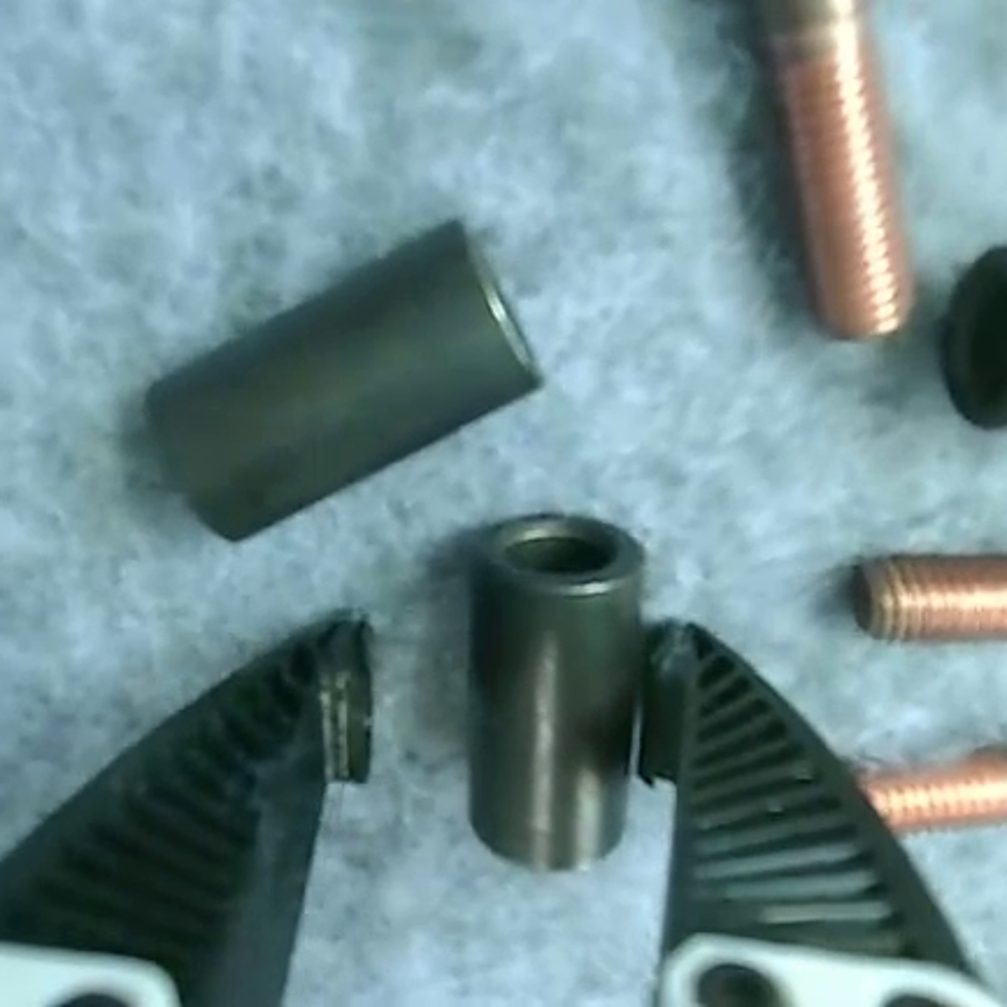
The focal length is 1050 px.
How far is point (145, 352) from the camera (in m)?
0.105
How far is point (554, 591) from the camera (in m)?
0.100
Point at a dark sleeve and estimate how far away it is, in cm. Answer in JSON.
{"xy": [556, 694], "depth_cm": 10.4}
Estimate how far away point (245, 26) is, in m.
0.095
